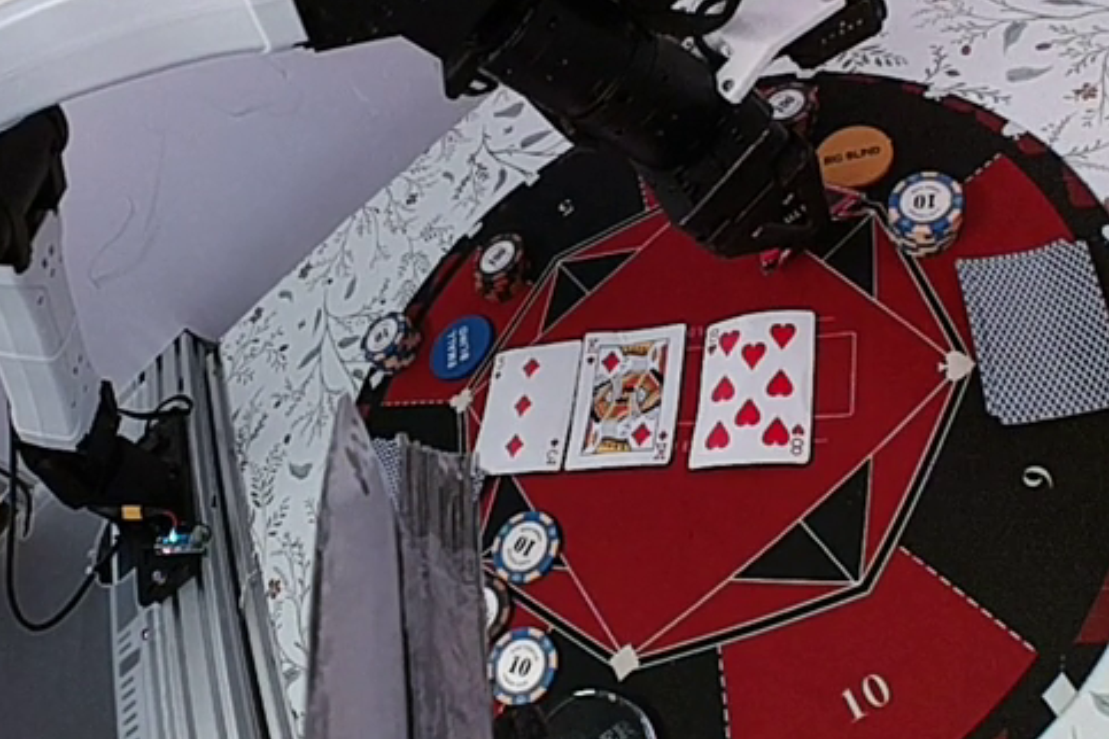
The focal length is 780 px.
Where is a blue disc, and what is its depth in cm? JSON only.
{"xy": [467, 340], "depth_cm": 51.3}
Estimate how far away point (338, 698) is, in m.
0.067
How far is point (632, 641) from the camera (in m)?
0.331
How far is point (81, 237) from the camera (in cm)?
71.2
